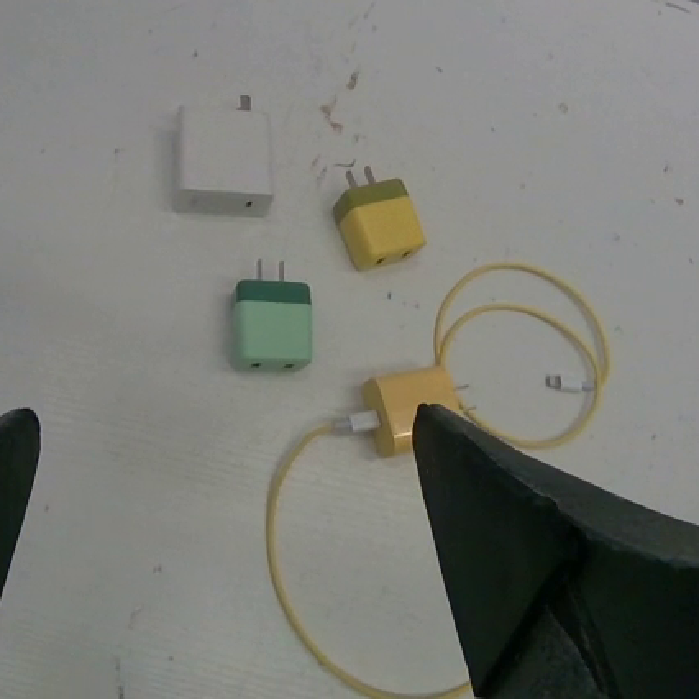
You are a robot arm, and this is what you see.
If we moved the white charger at 225,178 instead of the camera, which way sideways would it need to go to be horizontally centred in the photo? Answer: right
With the white charger at 225,178 as the goal, is the required motion of the yellow charger at 374,214 to the left or to the right in the image? Answer: left
Holding the green charger at 273,309 in place, does the gripper have to shift left to align with it horizontally? Reply YES or NO. Answer: NO
